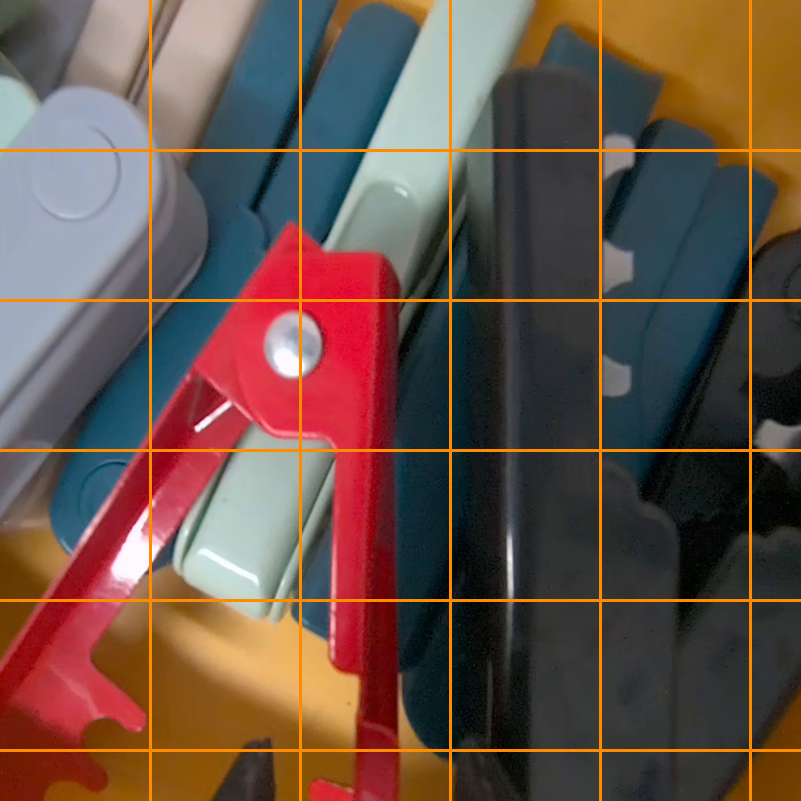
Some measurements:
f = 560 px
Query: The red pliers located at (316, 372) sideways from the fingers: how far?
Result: 0.4 inches to the left, roughly.
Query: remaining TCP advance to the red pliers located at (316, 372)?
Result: 0.9 inches more.
